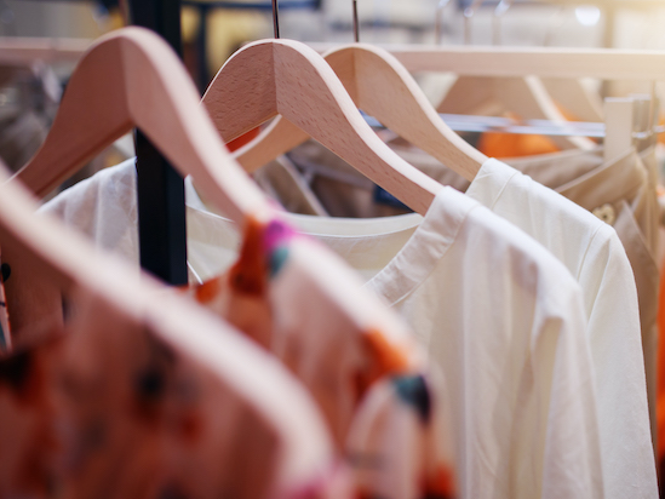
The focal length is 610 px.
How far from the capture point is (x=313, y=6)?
123cm

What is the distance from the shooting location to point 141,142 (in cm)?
40

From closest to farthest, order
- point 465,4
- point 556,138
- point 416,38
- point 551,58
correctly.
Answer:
1. point 551,58
2. point 556,138
3. point 465,4
4. point 416,38

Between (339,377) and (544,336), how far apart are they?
170 mm

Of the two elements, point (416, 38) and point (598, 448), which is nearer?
point (598, 448)

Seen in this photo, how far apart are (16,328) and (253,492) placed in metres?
0.38

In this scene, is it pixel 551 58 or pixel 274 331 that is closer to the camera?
pixel 274 331

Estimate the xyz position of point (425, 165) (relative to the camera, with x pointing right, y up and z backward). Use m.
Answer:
(0.10, 0.09, -0.67)

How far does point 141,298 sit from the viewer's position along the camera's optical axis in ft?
0.71

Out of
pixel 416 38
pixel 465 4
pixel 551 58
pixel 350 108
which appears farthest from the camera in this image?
pixel 416 38

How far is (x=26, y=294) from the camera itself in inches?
19.8

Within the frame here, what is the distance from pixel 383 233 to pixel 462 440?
19 centimetres

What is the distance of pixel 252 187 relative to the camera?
0.28 meters

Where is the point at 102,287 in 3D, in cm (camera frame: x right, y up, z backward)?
(-8, -1, -22)

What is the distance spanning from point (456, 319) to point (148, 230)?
0.22 metres

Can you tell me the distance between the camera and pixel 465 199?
0.39m

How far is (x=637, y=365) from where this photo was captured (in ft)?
1.35

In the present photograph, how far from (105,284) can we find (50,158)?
24 cm

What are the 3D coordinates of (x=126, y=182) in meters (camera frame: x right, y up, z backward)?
(-0.17, 0.06, -0.54)

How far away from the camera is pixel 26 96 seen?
105 centimetres

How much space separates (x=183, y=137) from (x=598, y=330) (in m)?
0.32

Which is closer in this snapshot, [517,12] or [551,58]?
[551,58]

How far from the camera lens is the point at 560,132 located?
0.70 metres
